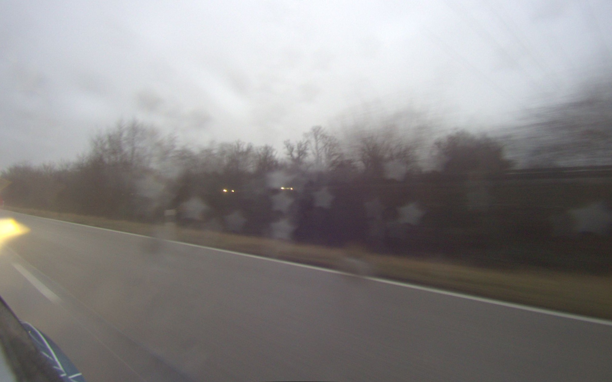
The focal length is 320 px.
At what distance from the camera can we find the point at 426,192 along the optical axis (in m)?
9.61

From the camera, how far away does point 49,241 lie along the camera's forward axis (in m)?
11.0

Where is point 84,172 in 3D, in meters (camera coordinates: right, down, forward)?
(-22.23, -1.74, 32.70)

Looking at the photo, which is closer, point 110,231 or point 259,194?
point 110,231

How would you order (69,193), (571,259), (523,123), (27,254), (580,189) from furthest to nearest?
(69,193) > (523,123) > (27,254) > (580,189) > (571,259)

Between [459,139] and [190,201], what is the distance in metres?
14.5

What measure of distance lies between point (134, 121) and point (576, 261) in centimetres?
3617

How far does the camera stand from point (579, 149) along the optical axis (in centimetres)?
890

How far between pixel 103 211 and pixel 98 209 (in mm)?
601

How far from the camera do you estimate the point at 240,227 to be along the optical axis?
50.5ft

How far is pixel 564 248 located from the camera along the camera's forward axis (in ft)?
24.2

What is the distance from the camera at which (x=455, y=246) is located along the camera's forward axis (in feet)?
30.1

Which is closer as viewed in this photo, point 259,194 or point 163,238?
point 163,238

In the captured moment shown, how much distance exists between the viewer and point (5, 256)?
8142mm

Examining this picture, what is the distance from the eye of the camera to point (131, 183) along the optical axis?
25996 mm

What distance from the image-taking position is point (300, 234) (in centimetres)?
1273

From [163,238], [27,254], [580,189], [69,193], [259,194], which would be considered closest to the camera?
[580,189]

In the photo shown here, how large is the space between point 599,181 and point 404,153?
5365mm

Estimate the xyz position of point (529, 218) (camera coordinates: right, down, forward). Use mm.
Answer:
(5651, 690, 7865)

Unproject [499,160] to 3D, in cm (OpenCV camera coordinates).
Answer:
(598, -85, 962)

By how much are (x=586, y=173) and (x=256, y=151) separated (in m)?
14.1

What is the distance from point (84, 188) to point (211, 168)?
20.4 meters

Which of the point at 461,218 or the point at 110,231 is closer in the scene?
the point at 461,218
